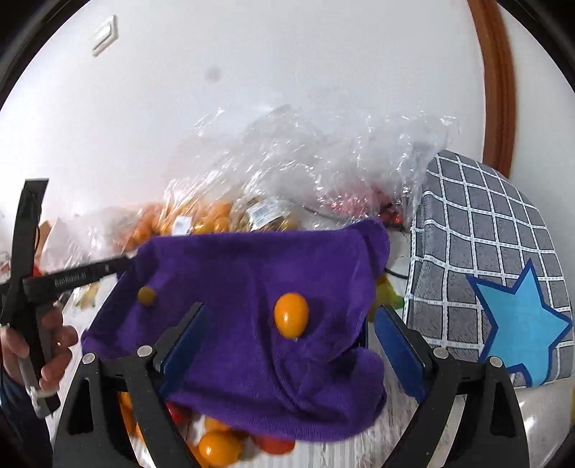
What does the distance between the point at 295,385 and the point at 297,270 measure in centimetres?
13.2

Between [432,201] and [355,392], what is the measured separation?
21.4 cm

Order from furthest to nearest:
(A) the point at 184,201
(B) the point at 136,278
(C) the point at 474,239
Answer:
(A) the point at 184,201 > (B) the point at 136,278 > (C) the point at 474,239

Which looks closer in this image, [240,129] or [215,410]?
[215,410]

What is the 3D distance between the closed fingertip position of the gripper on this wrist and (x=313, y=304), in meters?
0.096

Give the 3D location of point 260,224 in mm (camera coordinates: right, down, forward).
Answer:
(-44, -28, 310)

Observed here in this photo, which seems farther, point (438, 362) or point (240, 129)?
point (240, 129)

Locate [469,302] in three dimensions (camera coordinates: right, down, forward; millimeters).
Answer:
(171, 56, 157)

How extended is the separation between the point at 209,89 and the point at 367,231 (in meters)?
0.367

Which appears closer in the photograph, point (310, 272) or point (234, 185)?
point (310, 272)

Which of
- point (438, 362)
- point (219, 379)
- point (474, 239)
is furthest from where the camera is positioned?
point (474, 239)

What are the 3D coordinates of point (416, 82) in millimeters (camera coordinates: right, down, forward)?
(229, -297, 276)

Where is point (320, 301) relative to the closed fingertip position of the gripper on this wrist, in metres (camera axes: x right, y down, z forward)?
(0.028, 0.022, 0.093)

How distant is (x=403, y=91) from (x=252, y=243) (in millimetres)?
373

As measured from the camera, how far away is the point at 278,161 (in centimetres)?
32.0

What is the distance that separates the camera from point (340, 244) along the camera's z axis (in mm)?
243

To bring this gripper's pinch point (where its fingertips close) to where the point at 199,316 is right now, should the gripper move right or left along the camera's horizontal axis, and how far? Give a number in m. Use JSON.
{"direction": "left", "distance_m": 0.042}

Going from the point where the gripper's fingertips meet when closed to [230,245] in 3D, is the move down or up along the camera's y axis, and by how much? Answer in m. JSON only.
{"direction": "up", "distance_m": 0.035}

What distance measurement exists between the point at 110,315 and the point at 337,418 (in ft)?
0.999

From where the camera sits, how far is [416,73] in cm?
26.4

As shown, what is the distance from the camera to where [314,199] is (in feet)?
0.986

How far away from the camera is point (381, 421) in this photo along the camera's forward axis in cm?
12.2

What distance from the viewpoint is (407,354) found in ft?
0.227

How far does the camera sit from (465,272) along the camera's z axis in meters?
0.180

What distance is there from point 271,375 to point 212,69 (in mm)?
464

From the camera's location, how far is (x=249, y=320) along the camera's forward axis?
0.708ft

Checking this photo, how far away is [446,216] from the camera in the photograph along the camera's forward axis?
0.690 feet
